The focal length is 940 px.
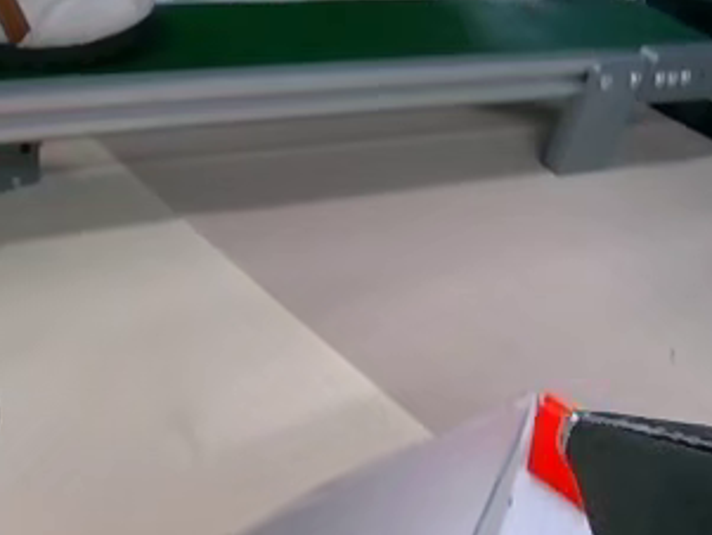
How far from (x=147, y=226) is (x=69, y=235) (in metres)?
0.04

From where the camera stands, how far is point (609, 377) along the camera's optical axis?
1.352 ft

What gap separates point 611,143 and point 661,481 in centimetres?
53.5

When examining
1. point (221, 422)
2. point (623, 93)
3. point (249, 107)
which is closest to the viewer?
point (221, 422)

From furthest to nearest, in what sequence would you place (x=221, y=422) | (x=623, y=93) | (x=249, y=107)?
(x=623, y=93) > (x=249, y=107) > (x=221, y=422)

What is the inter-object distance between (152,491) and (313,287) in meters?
0.15

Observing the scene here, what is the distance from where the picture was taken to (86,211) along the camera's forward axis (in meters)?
0.44

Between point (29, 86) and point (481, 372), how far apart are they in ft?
0.73

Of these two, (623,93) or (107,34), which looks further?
(623,93)

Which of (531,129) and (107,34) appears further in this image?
(531,129)

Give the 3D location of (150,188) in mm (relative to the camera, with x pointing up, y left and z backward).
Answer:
(40, 105, -475)

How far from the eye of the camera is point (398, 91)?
1.637ft

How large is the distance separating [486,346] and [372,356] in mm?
54

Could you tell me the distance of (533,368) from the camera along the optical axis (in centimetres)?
40.8

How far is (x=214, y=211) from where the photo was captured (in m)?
0.47

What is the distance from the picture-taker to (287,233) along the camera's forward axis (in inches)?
18.27

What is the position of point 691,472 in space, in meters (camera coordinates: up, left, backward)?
(-0.018, -0.029, -0.085)

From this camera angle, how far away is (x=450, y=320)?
42.7cm

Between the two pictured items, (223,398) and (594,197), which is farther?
(594,197)

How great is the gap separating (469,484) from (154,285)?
0.621ft

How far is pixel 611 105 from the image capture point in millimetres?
587

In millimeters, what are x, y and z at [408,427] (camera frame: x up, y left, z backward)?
(-60, -19, -354)

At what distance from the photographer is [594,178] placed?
589 mm
